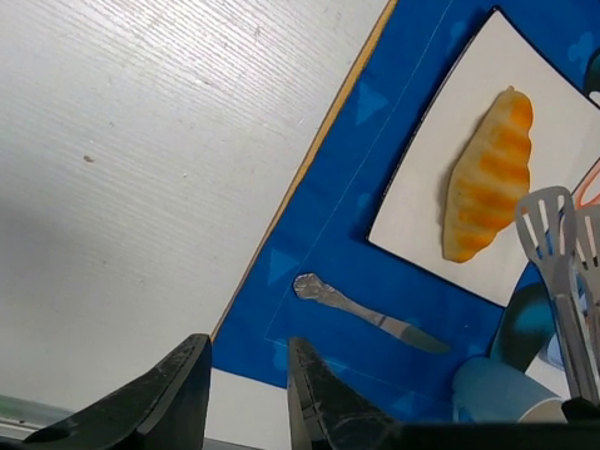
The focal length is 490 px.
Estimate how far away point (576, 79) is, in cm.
46.4
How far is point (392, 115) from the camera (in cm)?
41.4
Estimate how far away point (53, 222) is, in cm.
36.1
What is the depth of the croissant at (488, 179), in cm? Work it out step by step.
Actual size: about 15.7 cm
Edge pixels: (447, 260), (530, 100)
Apparent size = sqrt((530 - 447)^2 + (260 - 100)^2) = 180 px
Depth = focal length * actual size / apparent size = 490 * 15.7 / 180 = 42.7 cm
